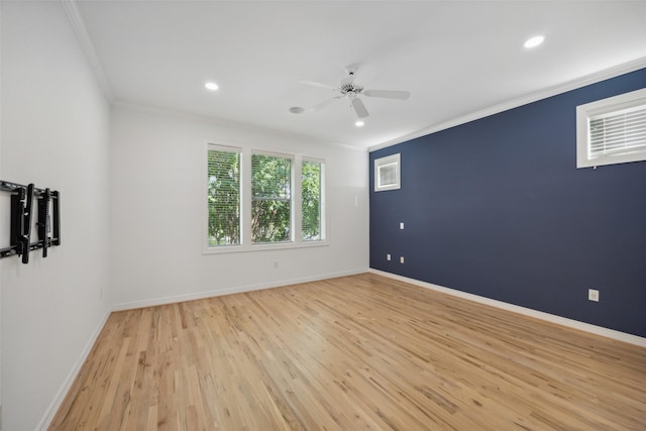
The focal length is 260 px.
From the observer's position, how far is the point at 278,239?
4.89 m

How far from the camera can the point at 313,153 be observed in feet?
17.1

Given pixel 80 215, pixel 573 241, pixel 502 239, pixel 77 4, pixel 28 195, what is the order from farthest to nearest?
pixel 502 239 > pixel 573 241 > pixel 80 215 > pixel 77 4 > pixel 28 195

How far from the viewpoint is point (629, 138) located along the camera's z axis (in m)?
2.68

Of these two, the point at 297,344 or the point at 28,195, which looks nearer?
the point at 28,195

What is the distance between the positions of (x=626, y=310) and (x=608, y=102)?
220 cm

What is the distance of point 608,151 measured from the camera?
280 centimetres

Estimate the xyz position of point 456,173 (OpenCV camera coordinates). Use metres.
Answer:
(2.20, -0.70, 4.22)

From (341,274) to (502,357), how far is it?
3430 millimetres

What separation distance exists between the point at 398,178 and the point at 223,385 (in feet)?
14.7

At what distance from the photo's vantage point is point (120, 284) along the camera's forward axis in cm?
351

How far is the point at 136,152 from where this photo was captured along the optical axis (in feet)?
11.9

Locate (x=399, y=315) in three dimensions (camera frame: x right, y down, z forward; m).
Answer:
(0.99, 1.30, 3.36)

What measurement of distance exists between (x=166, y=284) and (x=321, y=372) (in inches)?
112

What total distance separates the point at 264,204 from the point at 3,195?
3.52m

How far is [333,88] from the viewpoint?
2.62 metres

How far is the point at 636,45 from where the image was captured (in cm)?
238

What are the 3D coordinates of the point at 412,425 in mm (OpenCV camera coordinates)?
(550, 1293, 1584)

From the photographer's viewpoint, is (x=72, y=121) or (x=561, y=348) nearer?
(x=72, y=121)

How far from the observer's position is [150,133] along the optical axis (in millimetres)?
3719

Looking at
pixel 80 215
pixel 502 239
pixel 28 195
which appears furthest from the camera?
pixel 502 239

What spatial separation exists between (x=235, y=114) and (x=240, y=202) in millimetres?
1406
